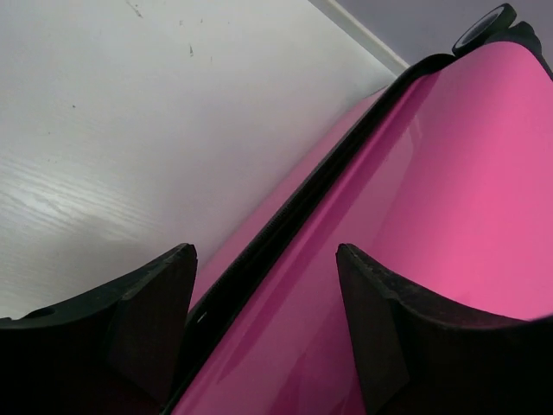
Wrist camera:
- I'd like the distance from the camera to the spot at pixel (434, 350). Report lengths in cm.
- about 6.4 cm
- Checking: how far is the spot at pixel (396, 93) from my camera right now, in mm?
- about 264 mm
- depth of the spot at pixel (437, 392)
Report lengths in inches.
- about 2.6 in
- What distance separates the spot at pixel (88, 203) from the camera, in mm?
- about 259 mm
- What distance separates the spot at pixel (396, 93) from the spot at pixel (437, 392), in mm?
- about 243 mm
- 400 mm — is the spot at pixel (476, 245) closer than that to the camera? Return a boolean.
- true
